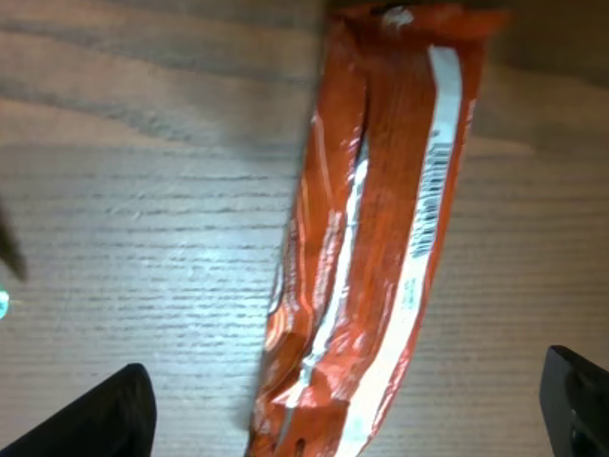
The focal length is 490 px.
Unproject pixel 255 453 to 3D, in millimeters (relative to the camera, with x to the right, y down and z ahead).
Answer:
(-16, 74, 162)

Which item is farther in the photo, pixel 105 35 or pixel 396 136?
pixel 105 35

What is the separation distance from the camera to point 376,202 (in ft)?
0.37

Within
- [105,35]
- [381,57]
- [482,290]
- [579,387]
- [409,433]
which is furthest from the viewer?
[409,433]

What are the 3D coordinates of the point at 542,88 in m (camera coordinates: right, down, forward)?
(0.068, -0.040, 0.132)

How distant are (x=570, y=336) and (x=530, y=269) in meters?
0.03

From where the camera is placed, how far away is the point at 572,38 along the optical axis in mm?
127

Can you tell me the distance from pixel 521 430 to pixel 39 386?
180 millimetres

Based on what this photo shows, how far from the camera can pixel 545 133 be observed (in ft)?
0.45

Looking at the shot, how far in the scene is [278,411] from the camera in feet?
0.51

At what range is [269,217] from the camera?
149mm

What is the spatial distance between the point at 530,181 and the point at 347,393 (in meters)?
0.09

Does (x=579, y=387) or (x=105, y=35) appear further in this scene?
(x=105, y=35)

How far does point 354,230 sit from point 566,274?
0.09 metres

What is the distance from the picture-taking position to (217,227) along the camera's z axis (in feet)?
0.49

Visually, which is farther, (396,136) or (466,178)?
(466,178)

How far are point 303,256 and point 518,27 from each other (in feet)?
0.28

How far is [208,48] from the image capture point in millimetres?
130

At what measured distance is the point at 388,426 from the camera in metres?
0.18

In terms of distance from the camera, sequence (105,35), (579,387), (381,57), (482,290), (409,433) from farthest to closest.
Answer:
(409,433) → (482,290) → (105,35) → (381,57) → (579,387)

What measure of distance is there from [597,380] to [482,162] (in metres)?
0.08

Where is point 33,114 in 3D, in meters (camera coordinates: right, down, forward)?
(-0.075, -0.032, 0.137)

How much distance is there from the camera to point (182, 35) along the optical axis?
0.421ft
